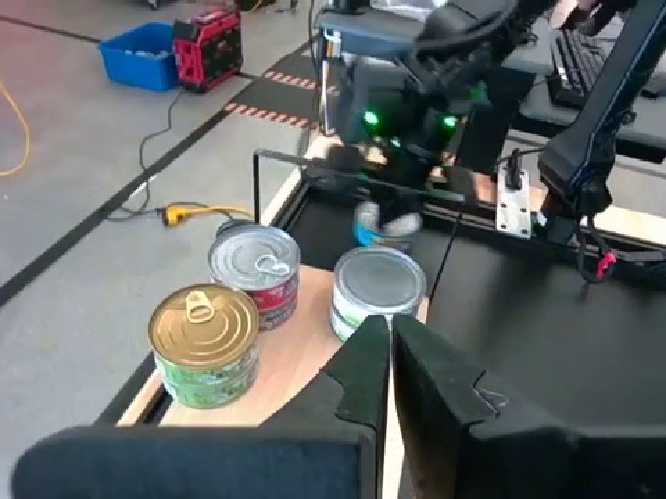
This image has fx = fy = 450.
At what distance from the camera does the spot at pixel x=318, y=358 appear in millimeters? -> Somewhere near 422 millimetres.
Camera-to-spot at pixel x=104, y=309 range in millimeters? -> Its depth is about 1480 millimetres.
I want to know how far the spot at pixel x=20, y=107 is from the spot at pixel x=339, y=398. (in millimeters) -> Around 2876 millimetres, point to point.
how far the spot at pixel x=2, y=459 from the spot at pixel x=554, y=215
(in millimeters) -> Roughly 1360 millimetres in a straight line.
